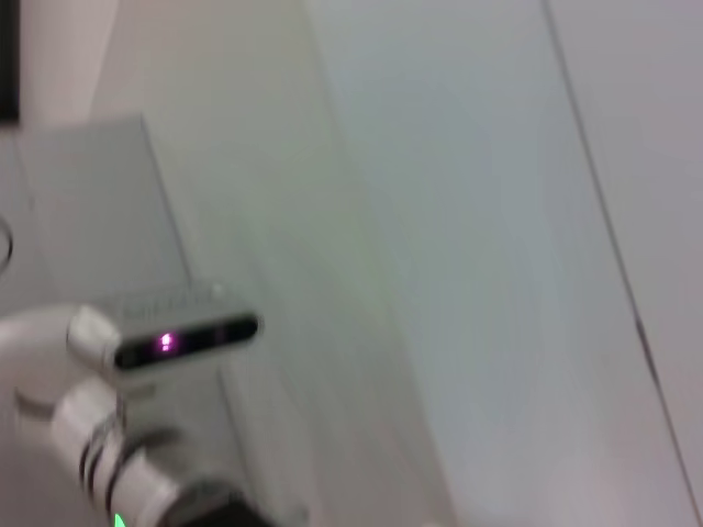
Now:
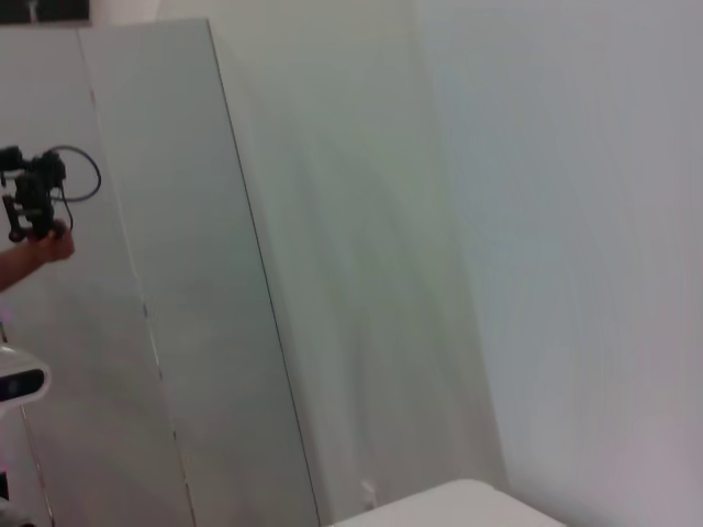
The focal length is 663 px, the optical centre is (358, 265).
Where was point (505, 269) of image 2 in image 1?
[435, 314]
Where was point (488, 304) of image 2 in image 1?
[424, 349]
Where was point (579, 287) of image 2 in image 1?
[496, 321]
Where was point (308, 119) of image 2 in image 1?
[247, 199]
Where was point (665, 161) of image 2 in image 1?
[545, 208]
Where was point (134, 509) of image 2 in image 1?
out of view
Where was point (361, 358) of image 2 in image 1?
[317, 419]
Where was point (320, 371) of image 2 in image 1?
[278, 439]
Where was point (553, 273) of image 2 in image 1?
[474, 313]
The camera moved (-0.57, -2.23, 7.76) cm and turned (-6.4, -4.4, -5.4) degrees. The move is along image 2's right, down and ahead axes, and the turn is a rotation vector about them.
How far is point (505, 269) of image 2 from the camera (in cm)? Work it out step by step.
Same point in image 1: (435, 314)
Lens distortion: small
Without the rotation = (435, 314) rotated by (6.4, 4.4, 5.4) degrees = (485, 250)
Disparity in x = 485 - 505 = -20 px
Pixels from centre = 485 - 358 = 127 px
Depth = (focal length · move right - pixels from centre · move ahead) / disparity = (663 · (-0.57) - 127 · 7.76) / (-20) = (-377.91 - 985.52) / (-20) = -1363.43 / (-20) = 68.2 cm
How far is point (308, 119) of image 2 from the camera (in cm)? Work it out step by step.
Same point in image 1: (247, 199)
Lens distortion: small
Without the rotation = (247, 199) rotated by (6.4, 4.4, 5.4) degrees = (307, 116)
Disparity in y = 116 - 119 = -3 px, too small to triangulate
Depth ≈ 104.7 cm
